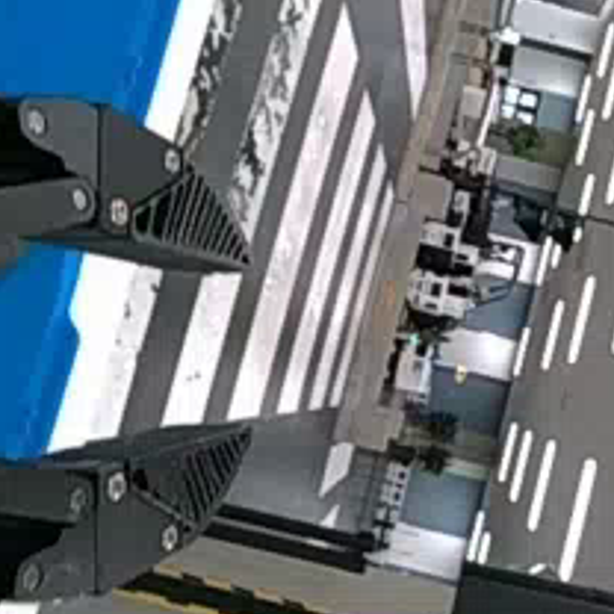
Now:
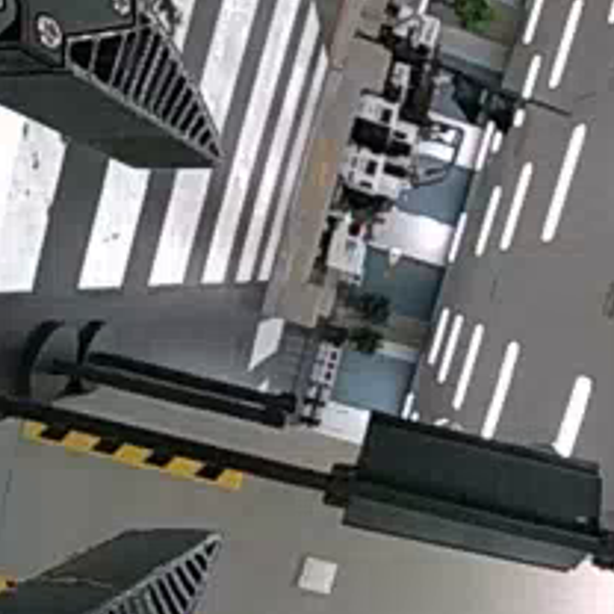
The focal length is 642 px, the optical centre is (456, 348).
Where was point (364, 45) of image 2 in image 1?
[427, 178]
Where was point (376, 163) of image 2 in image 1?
[440, 285]
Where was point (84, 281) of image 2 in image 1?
[166, 420]
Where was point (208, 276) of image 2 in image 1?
[282, 406]
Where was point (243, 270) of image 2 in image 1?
[315, 397]
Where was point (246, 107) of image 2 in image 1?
[320, 245]
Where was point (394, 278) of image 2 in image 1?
[459, 396]
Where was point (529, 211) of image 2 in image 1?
[596, 323]
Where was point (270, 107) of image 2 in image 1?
[341, 242]
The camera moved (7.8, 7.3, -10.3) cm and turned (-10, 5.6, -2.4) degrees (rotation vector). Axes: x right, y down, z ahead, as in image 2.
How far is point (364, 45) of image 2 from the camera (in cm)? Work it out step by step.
Same point in image 1: (427, 178)
Lens distortion: small
Without the rotation = (427, 178) rotated by (10, -5.6, 2.4) degrees = (370, 46)
Shift in x = 370 − 364 = 6 px, too small to triangulate
Depth by eye ≈ 637.8 cm
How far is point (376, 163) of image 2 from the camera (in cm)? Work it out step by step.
Same point in image 1: (440, 285)
Lens distortion: small
Without the rotation = (440, 285) rotated by (10, -5.6, 2.4) degrees = (380, 166)
Shift in x = 380 − 376 = 4 px, too small to triangulate
Depth by eye ≈ 866.0 cm
